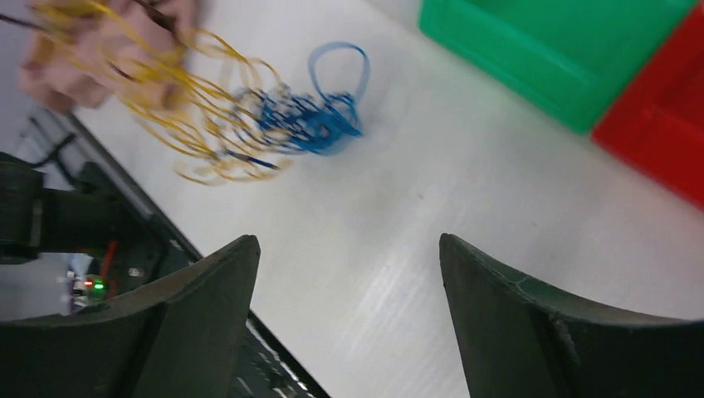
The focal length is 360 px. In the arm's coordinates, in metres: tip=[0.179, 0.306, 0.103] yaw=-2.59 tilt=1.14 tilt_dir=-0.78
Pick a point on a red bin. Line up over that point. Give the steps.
Red bin: at (648, 130)
Spot straight below the gripper: (420, 252)
Error right in the image ≈ 0.119 m
Error up in the image ≈ 0.049 m
Image right, in the arm's axes = (cos(yaw), sin(yaw)) = (cos(-2.59), sin(-2.59)) = (-0.852, -0.524)
Image up, in the arm's axes = (-sin(yaw), cos(yaw)) = (0.524, -0.852)
Move = error right × image right + error up × image up = 0.119 × (-0.852, -0.524) + 0.049 × (0.524, -0.852) = (-0.076, -0.104) m
New position = tip + move = (0.179, 0.306) + (-0.076, -0.104) = (0.103, 0.202) m
Length of the move = √((-0.076)² + (-0.104)²) = 0.129 m
Lined up before moving (within 0.02 m)? 0.129 ≥ 0.02, so no
